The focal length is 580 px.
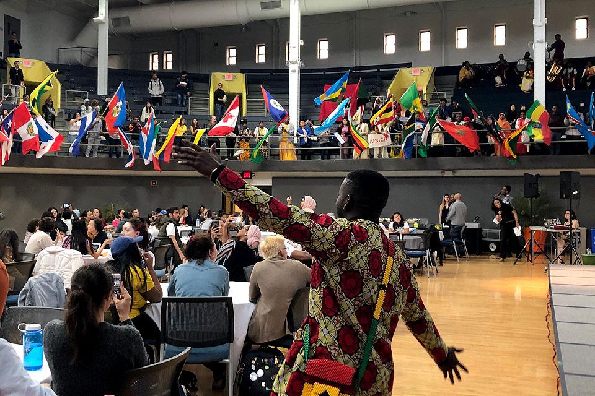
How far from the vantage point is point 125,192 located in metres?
20.5

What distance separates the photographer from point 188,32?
25.8 meters

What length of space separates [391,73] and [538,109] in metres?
8.95

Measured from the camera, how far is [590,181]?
16.3m

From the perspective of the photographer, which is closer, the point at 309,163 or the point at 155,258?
the point at 155,258

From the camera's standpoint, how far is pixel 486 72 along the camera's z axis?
65.8 ft

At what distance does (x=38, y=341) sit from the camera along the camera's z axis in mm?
2988

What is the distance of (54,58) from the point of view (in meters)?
23.8

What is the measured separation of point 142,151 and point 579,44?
615 inches

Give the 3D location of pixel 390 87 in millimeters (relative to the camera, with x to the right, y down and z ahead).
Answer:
(3049, -3640, 19203)

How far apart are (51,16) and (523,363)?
77.4 ft

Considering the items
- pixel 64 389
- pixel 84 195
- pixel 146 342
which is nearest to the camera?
pixel 64 389

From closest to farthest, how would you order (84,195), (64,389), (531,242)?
1. (64,389)
2. (531,242)
3. (84,195)

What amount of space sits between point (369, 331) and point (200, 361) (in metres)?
2.64

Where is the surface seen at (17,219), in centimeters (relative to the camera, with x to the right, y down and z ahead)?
(-897, 71, 1870)

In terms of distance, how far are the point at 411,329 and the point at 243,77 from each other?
21.5 meters

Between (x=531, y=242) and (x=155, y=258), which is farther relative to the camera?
(x=531, y=242)

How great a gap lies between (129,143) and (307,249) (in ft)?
46.0

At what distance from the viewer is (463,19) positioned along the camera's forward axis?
22266 millimetres

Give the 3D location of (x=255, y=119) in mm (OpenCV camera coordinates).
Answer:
(-1624, -3000, 22328)

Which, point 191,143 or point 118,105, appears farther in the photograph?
point 118,105

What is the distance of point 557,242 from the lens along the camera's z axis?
13.1 meters

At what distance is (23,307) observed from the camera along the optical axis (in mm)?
3674
